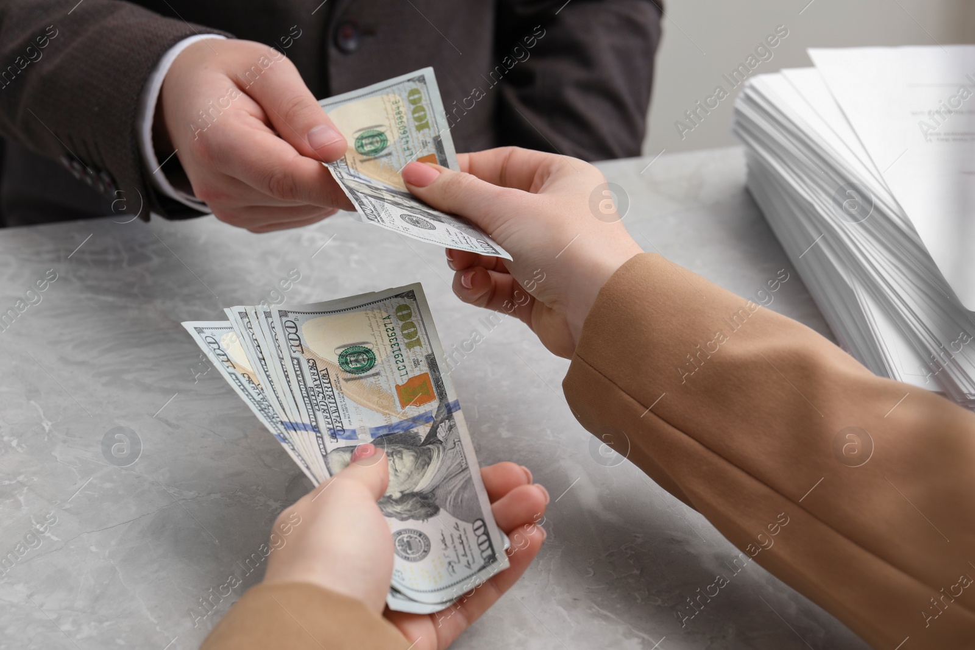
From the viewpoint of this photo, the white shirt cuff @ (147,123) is 48 cm away.
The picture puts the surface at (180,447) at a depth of 40 cm.
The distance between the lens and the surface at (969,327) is 40 cm.
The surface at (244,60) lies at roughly 47 cm from the camera.
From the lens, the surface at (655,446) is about 35 cm away.
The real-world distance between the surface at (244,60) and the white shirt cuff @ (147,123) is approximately 7 cm.
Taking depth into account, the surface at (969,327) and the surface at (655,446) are 17 cm apart.
